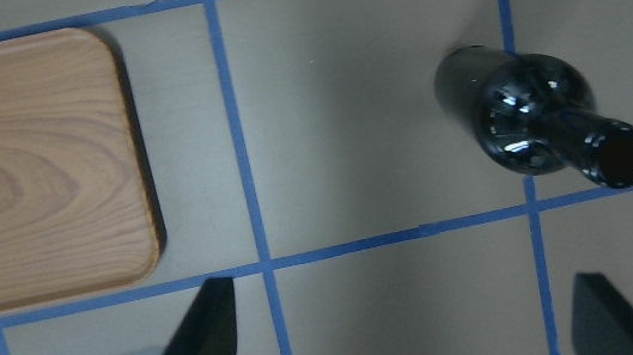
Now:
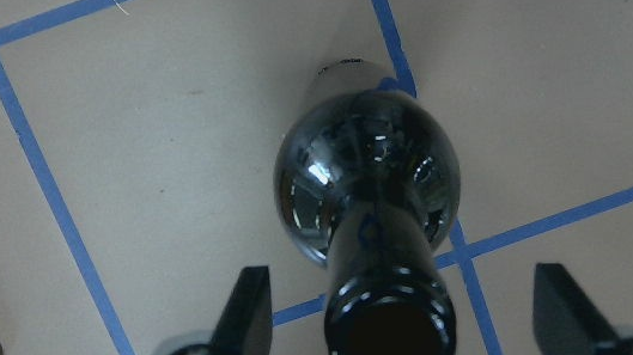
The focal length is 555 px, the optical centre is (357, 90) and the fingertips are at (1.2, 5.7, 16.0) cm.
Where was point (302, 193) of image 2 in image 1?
[499, 115]
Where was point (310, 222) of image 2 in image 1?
[500, 131]
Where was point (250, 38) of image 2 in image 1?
[406, 20]
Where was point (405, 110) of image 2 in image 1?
[563, 65]
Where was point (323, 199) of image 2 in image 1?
[519, 115]
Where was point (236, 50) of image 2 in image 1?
[394, 27]
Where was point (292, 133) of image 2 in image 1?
[484, 82]
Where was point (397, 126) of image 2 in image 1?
[562, 74]
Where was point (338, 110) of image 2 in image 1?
[516, 66]
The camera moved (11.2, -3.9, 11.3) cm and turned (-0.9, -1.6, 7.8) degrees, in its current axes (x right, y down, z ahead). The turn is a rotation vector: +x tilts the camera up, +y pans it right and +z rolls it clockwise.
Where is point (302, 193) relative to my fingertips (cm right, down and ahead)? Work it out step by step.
Match in image 1: (499, 115)
Lens distortion: small
With the camera's turn undone = (499, 115) rotated by (0.9, 1.6, -7.8) degrees = (517, 86)
Disparity in x = 517 − 302 = 215 px
Pixels from centre = 517 − 357 = 160 px
Depth = (focal length × move right − pixels from centre × move ahead) ÷ disparity = (555 × 11.2 − 160 × 11.3) ÷ 215 = (6216 − 1808) ÷ 215 = 4408 ÷ 215 = 20.5 cm
Right of the camera = (x − centre x) × depth ÷ focal length = (302 − 357) × 20.5 ÷ 555 = -2.0 cm
Down from the camera = (y − centre y) × depth ÷ focal length = (193 − 90) × 20.5 ÷ 555 = 3.8 cm
Offset = (right, down, depth) − fingertips = (-2.0, 3.8, 20.5) − (1.2, 5.7, 16.0) = (-3.2, -1.9, 4.5) cm
Between the fingers? no
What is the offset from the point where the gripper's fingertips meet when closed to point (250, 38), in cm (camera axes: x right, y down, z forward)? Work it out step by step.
Match in image 1: (406, 20)
Lens distortion: small
With the camera's turn undone = (406, 20) rotated by (0.9, 1.6, -7.8) degrees = (411, 4)
Disparity in x = 411 − 250 = 161 px
Pixels from centre = 411 − 357 = 54 px
Depth = (focal length × move right − pixels from centre × move ahead) ÷ disparity = (555 × 11.2 − 54 × 11.3) ÷ 161 = (6216 − 610.2) ÷ 161 = 5605.8 ÷ 161 = 34.8 cm
Right of the camera = (x − centre x) × depth ÷ focal length = (250 − 357) × 34.8 ÷ 555 = -6.7 cm
Down from the camera = (y − centre y) × depth ÷ focal length = (38 − 90) × 34.8 ÷ 555 = -3.3 cm
Offset = (right, down, depth) − fingertips = (-6.7, -3.3, 34.8) − (1.2, 5.7, 16.0) = (-7.9, -9.0, 18.8) cm
Between the fingers? no
